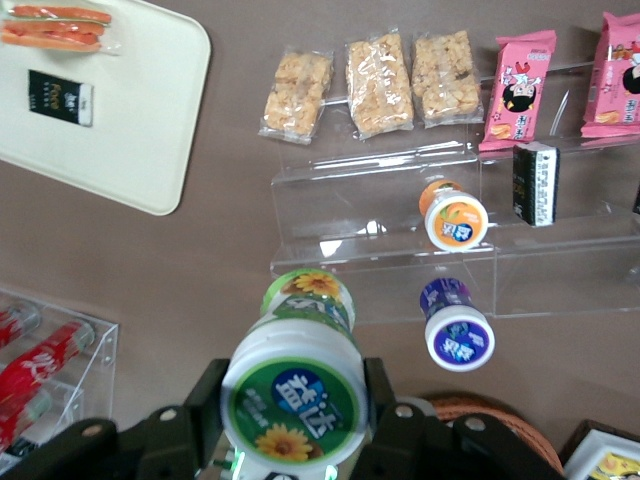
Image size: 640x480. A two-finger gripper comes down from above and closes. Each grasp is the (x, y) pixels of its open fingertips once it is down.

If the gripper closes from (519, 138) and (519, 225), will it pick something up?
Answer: Yes

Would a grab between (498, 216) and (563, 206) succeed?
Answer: Yes

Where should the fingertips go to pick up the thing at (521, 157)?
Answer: [[493, 185], [571, 175]]

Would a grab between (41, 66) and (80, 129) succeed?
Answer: Yes

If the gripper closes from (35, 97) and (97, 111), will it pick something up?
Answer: Yes

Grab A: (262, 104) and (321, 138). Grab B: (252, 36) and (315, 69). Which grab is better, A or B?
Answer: A

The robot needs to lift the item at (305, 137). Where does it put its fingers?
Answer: [[264, 90], [331, 116]]

